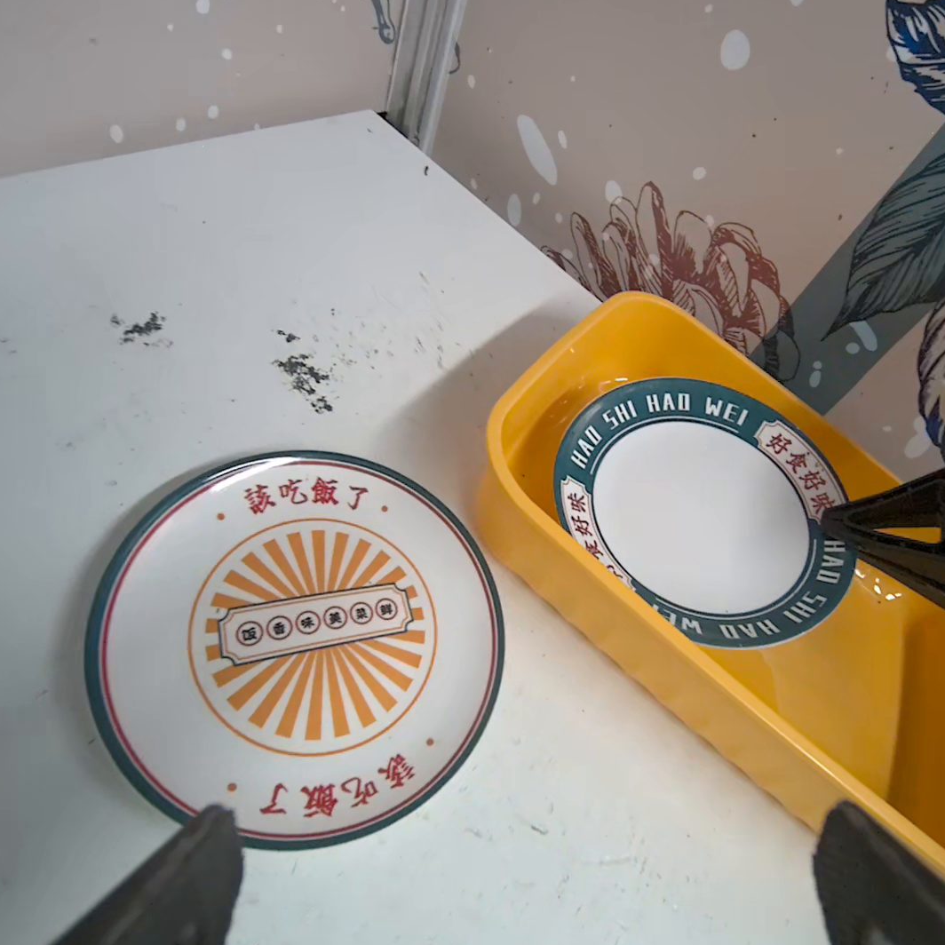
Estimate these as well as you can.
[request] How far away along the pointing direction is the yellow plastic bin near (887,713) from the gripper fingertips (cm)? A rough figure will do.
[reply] Roughly 23 cm.
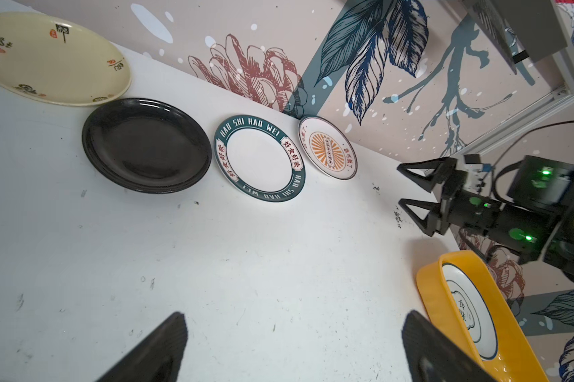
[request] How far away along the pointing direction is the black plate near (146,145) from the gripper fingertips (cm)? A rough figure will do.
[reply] Roughly 24 cm.
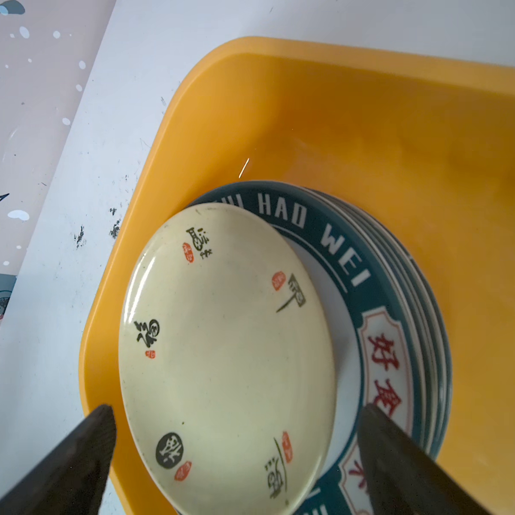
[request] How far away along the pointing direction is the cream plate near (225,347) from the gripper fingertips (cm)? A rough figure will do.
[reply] Roughly 5 cm.
